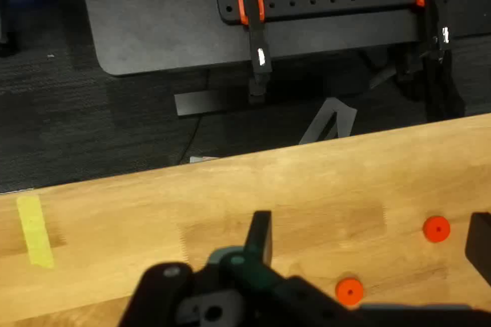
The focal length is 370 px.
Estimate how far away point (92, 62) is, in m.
1.185
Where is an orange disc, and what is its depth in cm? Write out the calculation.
Position in the image: (436, 224)
Edges: (423, 229), (450, 229)
Size in the image = 450 − 423 = 27 px
Physical size ≈ 3.8 cm
Depth = focal length × physical size / size in the image = 370 × 3.8 / 27 = 52.1 cm
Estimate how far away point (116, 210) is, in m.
0.457
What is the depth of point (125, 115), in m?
1.206
